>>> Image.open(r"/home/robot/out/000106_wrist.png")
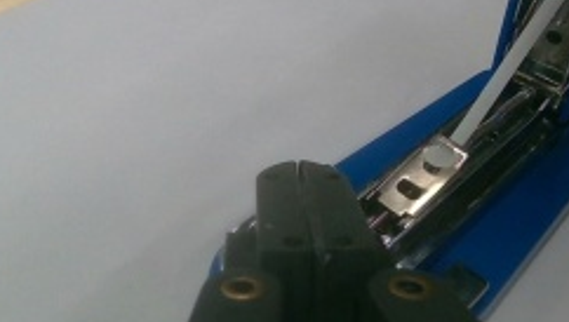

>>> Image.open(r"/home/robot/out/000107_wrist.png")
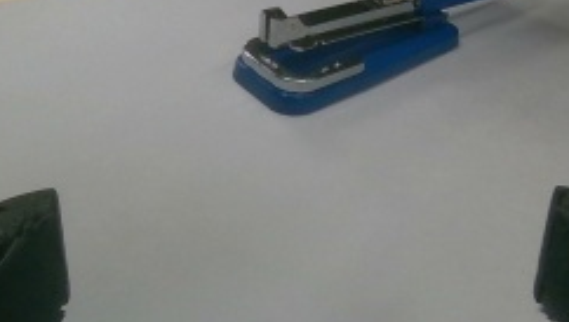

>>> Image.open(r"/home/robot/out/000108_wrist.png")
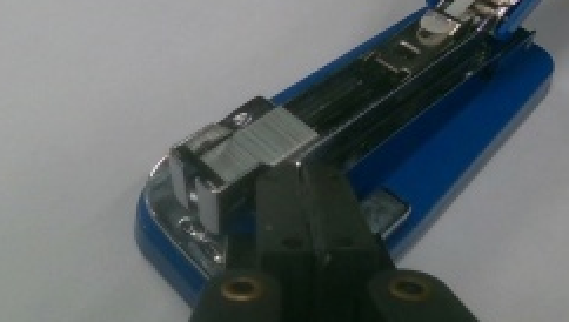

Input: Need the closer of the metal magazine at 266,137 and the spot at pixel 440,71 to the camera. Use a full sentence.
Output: Out of the metal magazine at 266,137 and the spot at pixel 440,71, closest to the camera is the metal magazine at 266,137.
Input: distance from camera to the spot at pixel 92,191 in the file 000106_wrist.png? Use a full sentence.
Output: Relative to the camera, the spot at pixel 92,191 in the file 000106_wrist.png sits at a depth of 15.6 centimetres.
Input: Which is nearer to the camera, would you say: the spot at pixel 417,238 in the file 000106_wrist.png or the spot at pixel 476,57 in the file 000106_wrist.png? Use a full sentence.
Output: The spot at pixel 417,238 in the file 000106_wrist.png and the spot at pixel 476,57 in the file 000106_wrist.png differ in depth, and the closer of them is the spot at pixel 417,238 in the file 000106_wrist.png.
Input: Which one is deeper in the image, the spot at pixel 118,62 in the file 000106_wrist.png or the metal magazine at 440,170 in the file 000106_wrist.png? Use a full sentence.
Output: Looking at the metal magazine at 440,170 in the file 000106_wrist.png and the spot at pixel 118,62 in the file 000106_wrist.png, the one further back is the spot at pixel 118,62 in the file 000106_wrist.png.
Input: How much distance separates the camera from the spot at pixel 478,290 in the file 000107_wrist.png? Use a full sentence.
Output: The camera is separated from the spot at pixel 478,290 in the file 000107_wrist.png by 17.6 centimetres.
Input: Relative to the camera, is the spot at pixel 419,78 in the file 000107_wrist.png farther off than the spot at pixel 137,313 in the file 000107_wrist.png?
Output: Yes
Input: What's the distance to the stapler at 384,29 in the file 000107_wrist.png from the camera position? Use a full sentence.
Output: The distance between the lens and the stapler at 384,29 in the file 000107_wrist.png is 28.1 centimetres.
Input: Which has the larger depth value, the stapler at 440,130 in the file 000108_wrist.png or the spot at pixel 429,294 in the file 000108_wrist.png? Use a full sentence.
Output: From the camera's viewpoint, the farther of the stapler at 440,130 in the file 000108_wrist.png and the spot at pixel 429,294 in the file 000108_wrist.png is the stapler at 440,130 in the file 000108_wrist.png.
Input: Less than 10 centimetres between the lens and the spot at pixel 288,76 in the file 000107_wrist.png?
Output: No
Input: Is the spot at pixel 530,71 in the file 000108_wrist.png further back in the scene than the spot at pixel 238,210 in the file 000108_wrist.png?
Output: Yes
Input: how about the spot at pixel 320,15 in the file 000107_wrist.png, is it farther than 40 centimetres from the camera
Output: No
